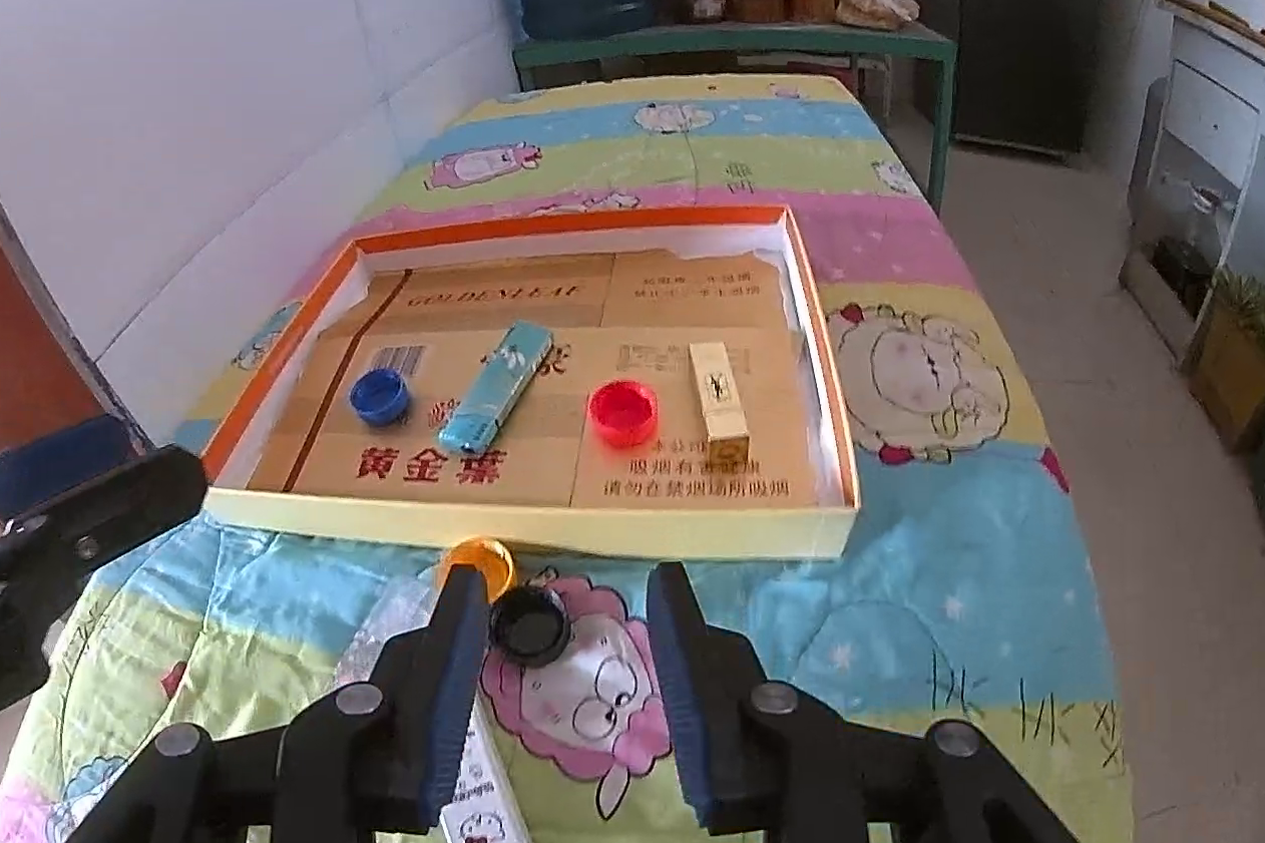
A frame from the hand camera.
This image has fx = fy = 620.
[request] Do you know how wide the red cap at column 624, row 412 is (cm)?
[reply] 3.5 cm
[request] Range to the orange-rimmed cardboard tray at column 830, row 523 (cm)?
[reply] 20.2 cm
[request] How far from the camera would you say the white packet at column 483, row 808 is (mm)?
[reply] 167 mm
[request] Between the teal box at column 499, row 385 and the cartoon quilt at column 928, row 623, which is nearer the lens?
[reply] The cartoon quilt
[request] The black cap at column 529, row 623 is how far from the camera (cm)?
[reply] 21.6 cm
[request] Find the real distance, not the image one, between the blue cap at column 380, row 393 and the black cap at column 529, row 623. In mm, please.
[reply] 160 mm
